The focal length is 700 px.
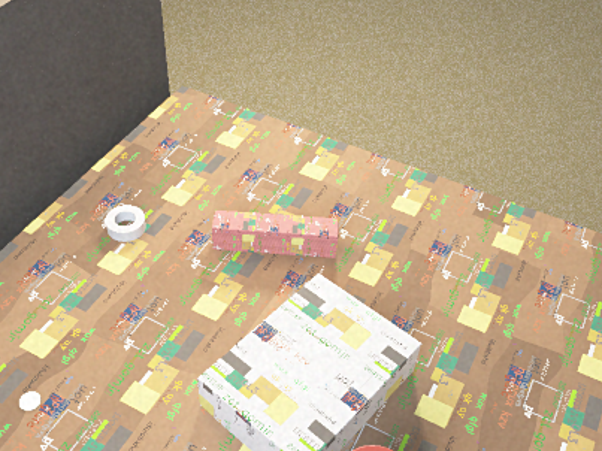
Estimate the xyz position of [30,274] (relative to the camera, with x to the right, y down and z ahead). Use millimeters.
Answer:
(-378, 68, 964)

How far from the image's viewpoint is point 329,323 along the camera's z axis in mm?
857

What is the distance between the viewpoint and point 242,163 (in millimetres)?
1150

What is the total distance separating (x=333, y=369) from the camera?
0.811 metres

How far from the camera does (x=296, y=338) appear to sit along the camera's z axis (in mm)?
839

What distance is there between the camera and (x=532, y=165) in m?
2.264

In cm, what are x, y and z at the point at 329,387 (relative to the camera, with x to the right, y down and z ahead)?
(3.2, 18.4, 79.4)

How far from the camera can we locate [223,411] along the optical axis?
793 mm

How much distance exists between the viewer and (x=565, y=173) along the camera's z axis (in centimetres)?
224.2

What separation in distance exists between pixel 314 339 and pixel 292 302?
62mm

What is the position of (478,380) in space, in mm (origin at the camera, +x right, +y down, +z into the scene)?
(222, 194, 887)

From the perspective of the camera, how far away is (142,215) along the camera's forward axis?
3.373 ft

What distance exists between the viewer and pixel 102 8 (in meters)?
1.070
